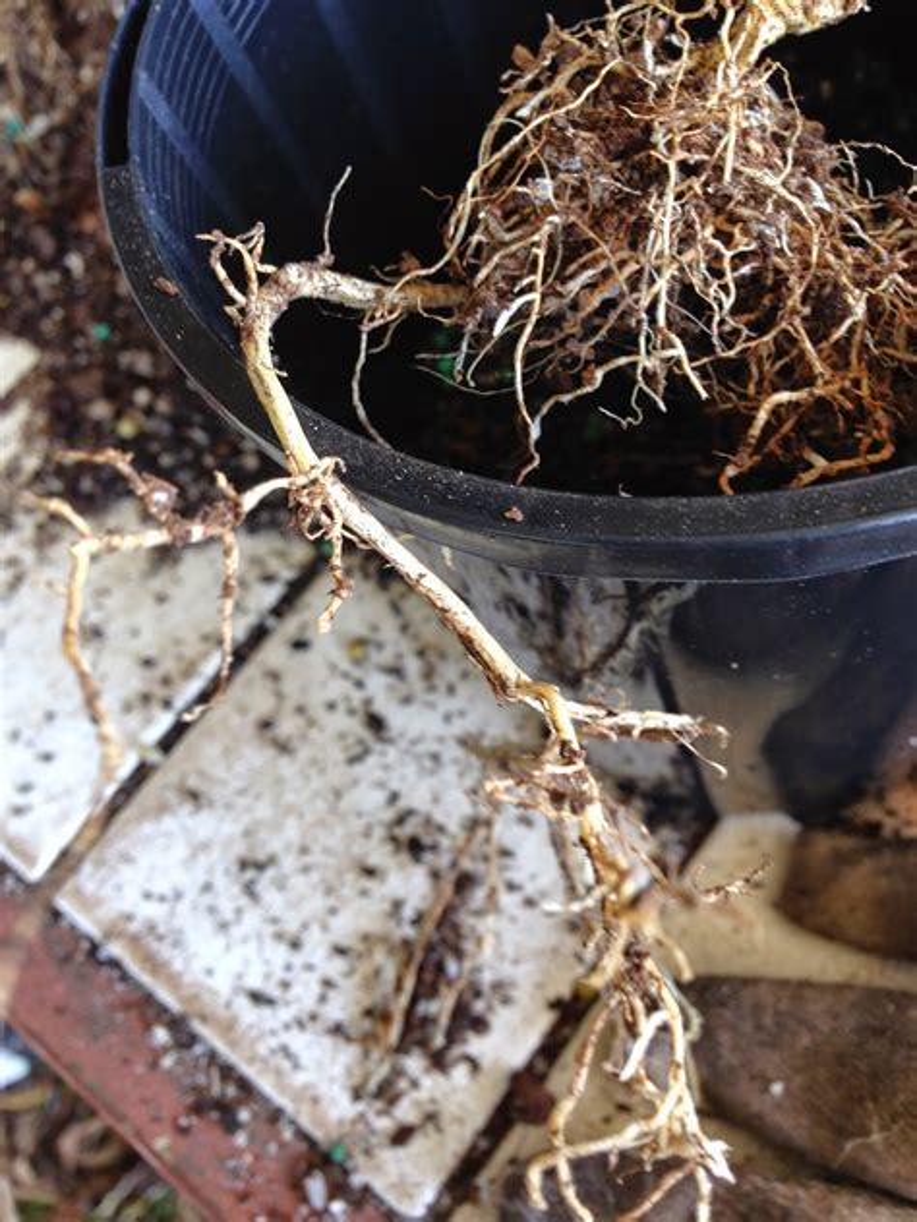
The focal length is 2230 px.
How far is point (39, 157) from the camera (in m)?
0.969
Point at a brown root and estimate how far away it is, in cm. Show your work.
Location: (527, 778)
Opposite edges: (248, 236), (720, 1172)
Size in pixels = sqrt((720 - 248)**2 + (1172 - 236)**2) = 1048 px
Real size ~ 27.3 cm
Distance from the camera = focal length * real size / size in pixels = 2230 * 27.3 / 1048 = 58.1 cm
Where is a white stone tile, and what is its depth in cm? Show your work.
Location: (337, 882)
Opposite edges: (308, 592), (395, 1207)
Size in pixels = sqrt((395 - 308)**2 + (1207 - 592)**2) = 621 px
Real size ~ 22.8 cm
Distance from the camera = focal length * real size / size in pixels = 2230 * 22.8 / 621 = 81.9 cm
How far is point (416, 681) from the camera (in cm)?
84.6
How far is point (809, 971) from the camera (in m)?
0.767
